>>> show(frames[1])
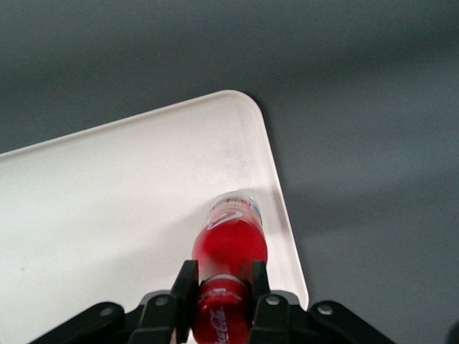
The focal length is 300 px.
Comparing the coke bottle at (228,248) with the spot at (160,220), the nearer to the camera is the coke bottle at (228,248).
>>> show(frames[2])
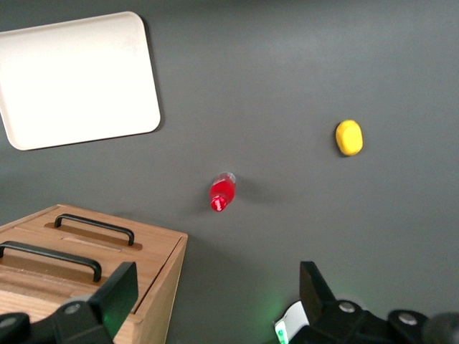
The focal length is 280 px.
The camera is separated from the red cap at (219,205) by four hundred ninety-three millimetres.
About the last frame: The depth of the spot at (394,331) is eighty-seven millimetres.
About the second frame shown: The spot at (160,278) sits four hundred eighty-nine millimetres from the camera.
